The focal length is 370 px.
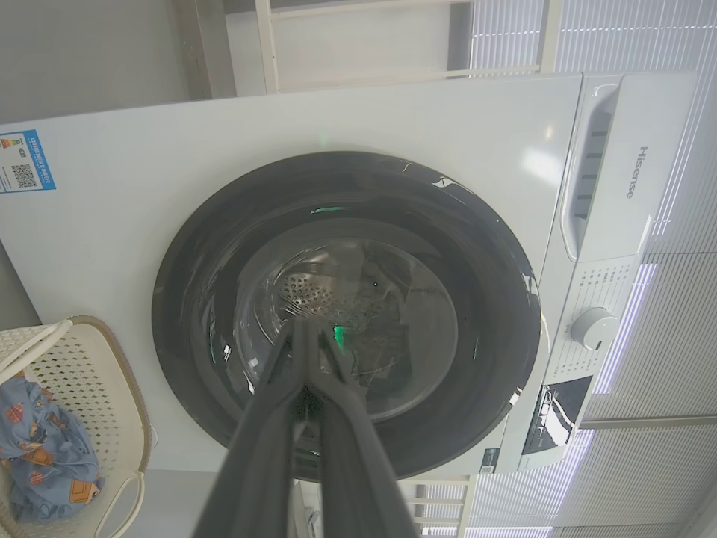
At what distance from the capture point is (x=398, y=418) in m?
0.54

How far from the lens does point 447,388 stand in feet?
1.68

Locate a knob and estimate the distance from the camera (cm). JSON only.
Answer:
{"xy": [591, 328], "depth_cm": 49.2}

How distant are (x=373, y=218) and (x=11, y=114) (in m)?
0.54

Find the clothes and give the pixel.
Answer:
[36, 449]

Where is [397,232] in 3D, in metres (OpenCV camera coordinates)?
(0.045, -0.041, 0.433)

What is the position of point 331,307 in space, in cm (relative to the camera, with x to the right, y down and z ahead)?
(-3.7, 5.6, 52.0)

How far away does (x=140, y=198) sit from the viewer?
1.325 ft

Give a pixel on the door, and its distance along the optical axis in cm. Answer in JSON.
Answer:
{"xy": [190, 299], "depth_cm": 42.6}

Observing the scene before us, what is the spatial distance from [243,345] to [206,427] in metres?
0.14

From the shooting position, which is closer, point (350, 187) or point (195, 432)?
point (350, 187)

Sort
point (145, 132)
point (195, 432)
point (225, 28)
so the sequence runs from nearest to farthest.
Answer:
1. point (145, 132)
2. point (195, 432)
3. point (225, 28)

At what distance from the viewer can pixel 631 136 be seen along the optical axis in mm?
409

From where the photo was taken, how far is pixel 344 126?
383 millimetres

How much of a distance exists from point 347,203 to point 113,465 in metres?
0.54

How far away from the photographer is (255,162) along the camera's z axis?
0.39m

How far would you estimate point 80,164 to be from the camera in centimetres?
38.4

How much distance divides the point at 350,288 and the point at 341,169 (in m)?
0.18

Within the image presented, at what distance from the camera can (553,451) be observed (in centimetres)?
61.7

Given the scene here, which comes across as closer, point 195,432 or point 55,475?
point 55,475
